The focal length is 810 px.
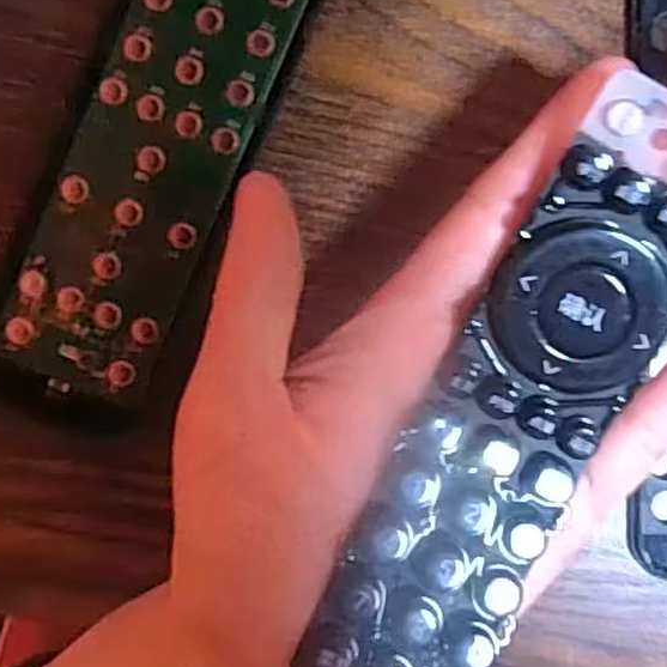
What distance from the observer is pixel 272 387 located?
0.549 feet

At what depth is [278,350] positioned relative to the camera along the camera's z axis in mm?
168

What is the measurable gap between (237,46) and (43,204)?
5.8 centimetres

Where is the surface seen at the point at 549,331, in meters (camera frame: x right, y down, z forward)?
(0.042, -0.001, 0.157)

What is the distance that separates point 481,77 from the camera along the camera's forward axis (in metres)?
0.198

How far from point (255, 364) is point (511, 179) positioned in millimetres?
63

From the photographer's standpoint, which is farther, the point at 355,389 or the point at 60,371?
the point at 60,371

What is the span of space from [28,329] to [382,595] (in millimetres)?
102

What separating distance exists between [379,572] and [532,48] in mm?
129

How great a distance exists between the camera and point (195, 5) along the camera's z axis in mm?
186

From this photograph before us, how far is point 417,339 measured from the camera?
16.8cm

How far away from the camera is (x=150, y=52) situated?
189 millimetres

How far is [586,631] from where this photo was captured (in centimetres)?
21.7

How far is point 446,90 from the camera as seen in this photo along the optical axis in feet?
0.653

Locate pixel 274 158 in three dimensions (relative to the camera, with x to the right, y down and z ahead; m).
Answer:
(-0.015, -0.044, 0.205)

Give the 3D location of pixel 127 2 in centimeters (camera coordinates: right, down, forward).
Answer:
(-4.7, -7.6, 18.7)

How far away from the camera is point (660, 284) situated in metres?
0.153

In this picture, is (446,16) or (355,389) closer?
(355,389)

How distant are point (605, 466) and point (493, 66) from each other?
10.1 cm

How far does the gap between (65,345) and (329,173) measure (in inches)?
2.96
